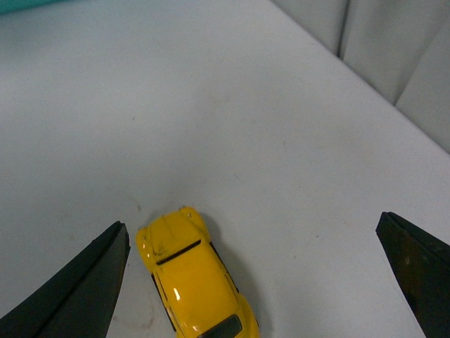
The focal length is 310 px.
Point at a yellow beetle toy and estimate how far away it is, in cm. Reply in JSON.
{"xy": [193, 277], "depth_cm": 17.5}
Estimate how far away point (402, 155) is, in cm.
26.9
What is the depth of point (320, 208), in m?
0.240
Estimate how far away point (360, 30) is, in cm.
29.6
